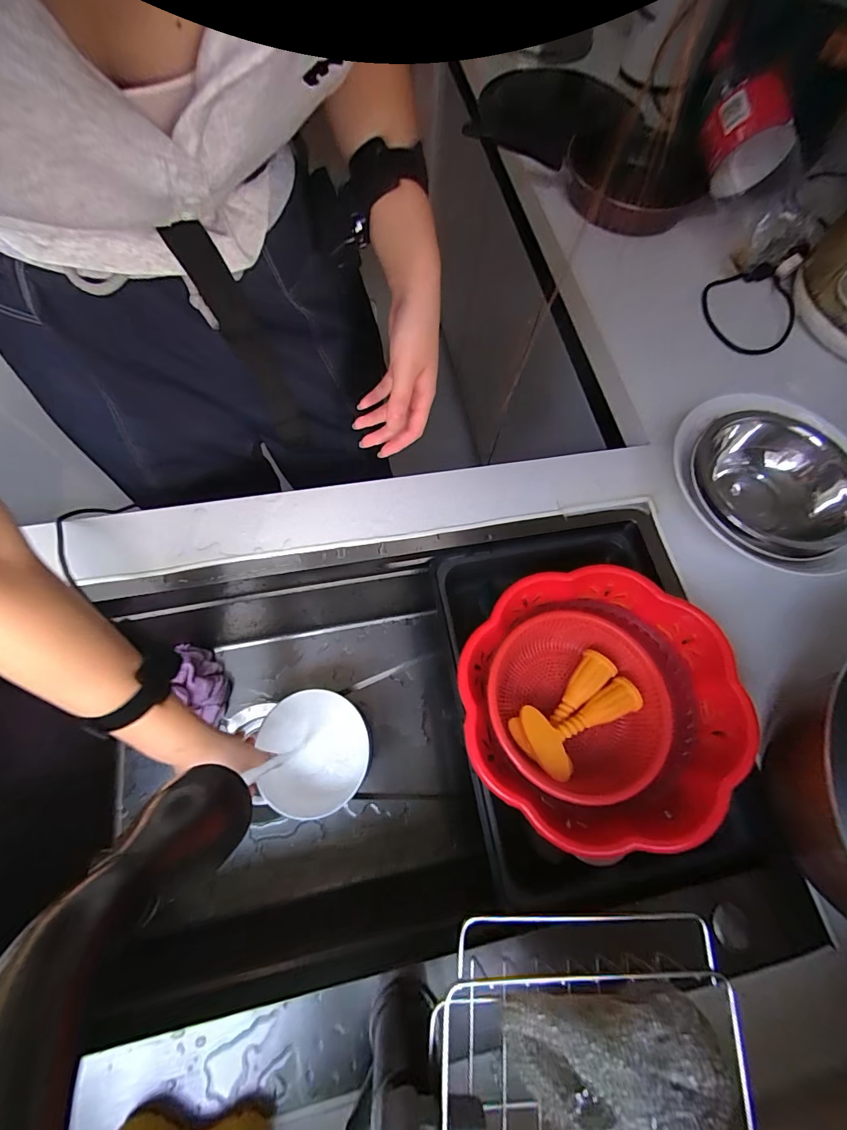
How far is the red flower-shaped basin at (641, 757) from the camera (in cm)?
41.5
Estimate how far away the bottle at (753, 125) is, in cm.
61.5
